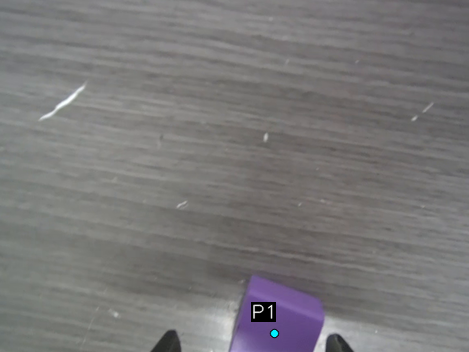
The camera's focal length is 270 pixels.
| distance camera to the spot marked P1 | 10cm |
